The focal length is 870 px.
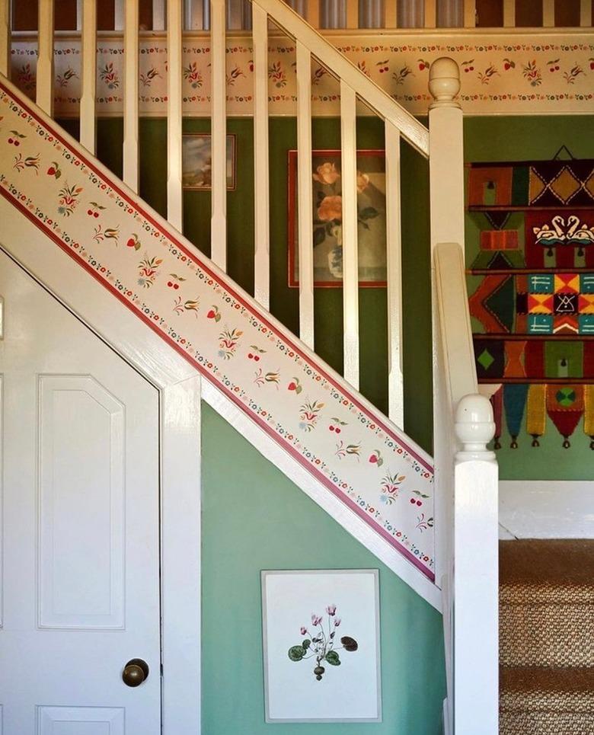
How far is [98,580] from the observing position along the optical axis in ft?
7.47

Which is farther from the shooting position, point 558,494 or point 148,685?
point 558,494

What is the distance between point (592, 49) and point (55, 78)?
197 cm

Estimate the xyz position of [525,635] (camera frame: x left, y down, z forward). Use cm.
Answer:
(-60, 70, 227)

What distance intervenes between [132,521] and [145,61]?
1821 mm

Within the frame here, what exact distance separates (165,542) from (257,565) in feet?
0.81

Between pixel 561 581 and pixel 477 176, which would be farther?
pixel 477 176

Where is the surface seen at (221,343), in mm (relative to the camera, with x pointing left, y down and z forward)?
(193, -63, 2236)

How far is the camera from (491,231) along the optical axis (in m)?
3.25

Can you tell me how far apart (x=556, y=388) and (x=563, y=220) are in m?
0.62

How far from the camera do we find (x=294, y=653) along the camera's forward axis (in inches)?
87.4

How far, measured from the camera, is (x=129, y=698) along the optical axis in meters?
2.24

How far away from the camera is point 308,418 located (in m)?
2.21

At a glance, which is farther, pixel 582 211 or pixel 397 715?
pixel 582 211

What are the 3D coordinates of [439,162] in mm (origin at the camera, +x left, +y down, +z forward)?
(-359, -518, 2193)

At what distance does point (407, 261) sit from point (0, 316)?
1547mm

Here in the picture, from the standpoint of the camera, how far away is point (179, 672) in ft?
7.33

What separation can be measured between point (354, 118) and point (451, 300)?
0.55 metres

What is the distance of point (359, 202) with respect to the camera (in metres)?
3.25

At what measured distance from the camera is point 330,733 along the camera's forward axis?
2.21 m

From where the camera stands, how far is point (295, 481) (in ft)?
7.30
